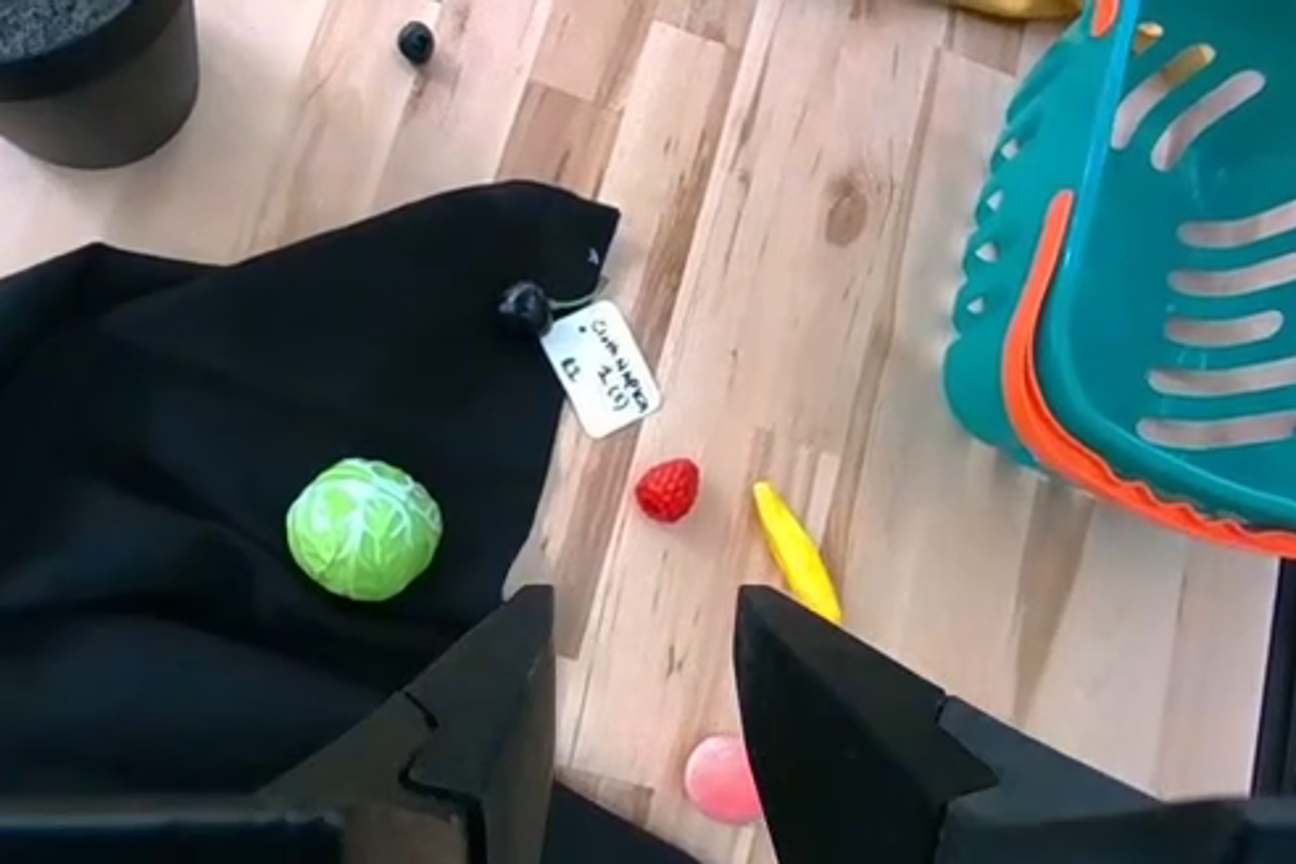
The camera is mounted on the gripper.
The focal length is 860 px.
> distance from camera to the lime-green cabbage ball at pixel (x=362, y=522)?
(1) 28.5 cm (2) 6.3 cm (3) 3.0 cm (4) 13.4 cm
1
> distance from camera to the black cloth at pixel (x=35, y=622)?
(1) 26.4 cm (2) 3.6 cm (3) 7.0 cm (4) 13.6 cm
1
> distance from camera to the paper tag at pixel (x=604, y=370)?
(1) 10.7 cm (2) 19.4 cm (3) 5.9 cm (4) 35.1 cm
4
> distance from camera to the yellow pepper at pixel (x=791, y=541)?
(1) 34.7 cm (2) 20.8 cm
1
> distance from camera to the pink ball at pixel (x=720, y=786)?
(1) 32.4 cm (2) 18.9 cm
1
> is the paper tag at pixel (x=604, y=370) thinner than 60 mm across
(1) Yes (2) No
1
